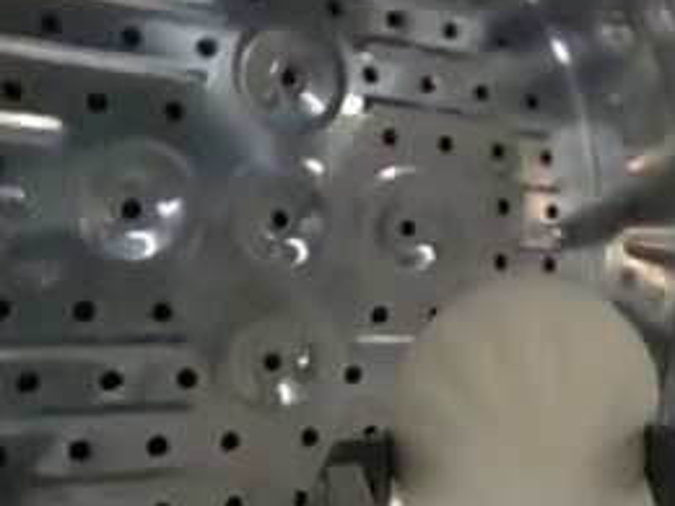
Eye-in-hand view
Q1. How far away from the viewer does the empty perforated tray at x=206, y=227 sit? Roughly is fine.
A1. Roughly 31 cm.

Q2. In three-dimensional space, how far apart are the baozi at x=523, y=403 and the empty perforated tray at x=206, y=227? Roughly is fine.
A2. About 14 cm.

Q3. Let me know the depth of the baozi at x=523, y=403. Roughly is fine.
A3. Around 23 cm.

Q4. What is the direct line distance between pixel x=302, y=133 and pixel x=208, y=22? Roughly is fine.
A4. I get 5 cm.

